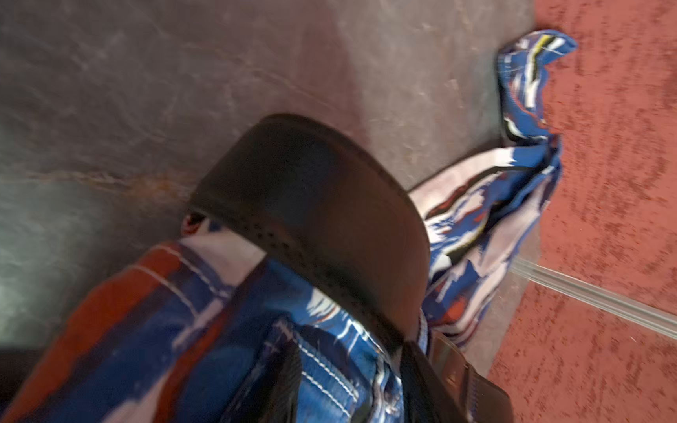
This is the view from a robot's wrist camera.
Out of the spot at (332, 65) and the spot at (244, 77), the one further from the camera is the spot at (332, 65).
The 3D distance between the spot at (244, 77) and the spot at (332, 65) comes to 46 millimeters.
Looking through the camera, the spot at (72, 185) is about 86 millimeters away.
The estimated distance from the spot at (276, 23) to the spot at (462, 303) is 264 millimeters.
Of the two, the spot at (276, 23) and the spot at (616, 211), the farther is the spot at (616, 211).
The distance between the lens and the spot at (462, 303) is 259 millimeters.
The camera sees the spot at (167, 25) at a depth of 90 millimeters.
